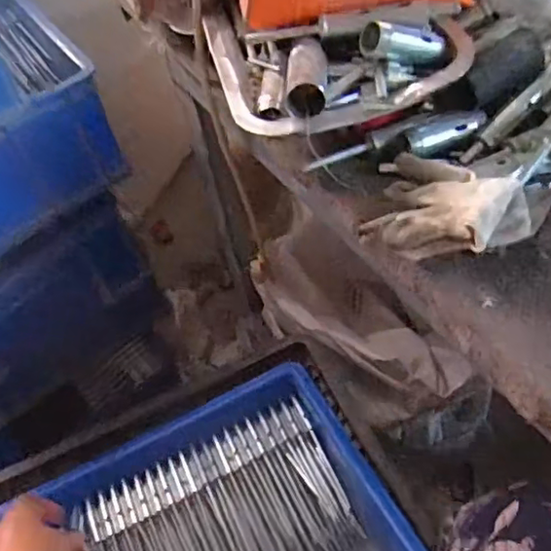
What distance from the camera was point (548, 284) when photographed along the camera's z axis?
38.9 cm

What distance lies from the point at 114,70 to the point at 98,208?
1.534 ft

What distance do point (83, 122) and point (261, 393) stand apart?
343 millimetres

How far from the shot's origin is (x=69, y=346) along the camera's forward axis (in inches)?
32.31

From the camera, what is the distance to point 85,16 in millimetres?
1042

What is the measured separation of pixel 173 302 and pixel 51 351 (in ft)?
0.716

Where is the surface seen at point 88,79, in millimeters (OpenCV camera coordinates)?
(-192, -200, 633)

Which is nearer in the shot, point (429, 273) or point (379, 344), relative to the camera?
point (429, 273)

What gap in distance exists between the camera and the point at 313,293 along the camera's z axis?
0.885 m

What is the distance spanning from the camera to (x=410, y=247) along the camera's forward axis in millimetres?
398

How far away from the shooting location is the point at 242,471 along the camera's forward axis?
0.592m

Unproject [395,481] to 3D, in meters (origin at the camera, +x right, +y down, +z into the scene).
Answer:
(0.127, 0.219, 0.638)

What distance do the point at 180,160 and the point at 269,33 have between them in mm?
752

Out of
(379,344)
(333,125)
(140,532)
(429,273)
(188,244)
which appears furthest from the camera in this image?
(188,244)

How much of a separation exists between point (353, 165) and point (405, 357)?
353 millimetres

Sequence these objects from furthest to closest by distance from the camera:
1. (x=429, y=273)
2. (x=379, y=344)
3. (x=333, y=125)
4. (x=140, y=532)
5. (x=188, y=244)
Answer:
(x=188, y=244) > (x=379, y=344) > (x=140, y=532) > (x=333, y=125) > (x=429, y=273)

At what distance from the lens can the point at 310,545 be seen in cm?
59.1

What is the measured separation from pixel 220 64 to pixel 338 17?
0.100 metres

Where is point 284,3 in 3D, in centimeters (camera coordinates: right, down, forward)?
(0.7, -20.5, 47.0)

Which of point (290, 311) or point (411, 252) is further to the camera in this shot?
point (290, 311)

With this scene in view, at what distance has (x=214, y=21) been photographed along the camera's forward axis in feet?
1.786

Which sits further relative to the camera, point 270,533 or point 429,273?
point 270,533

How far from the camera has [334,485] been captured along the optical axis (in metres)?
0.584
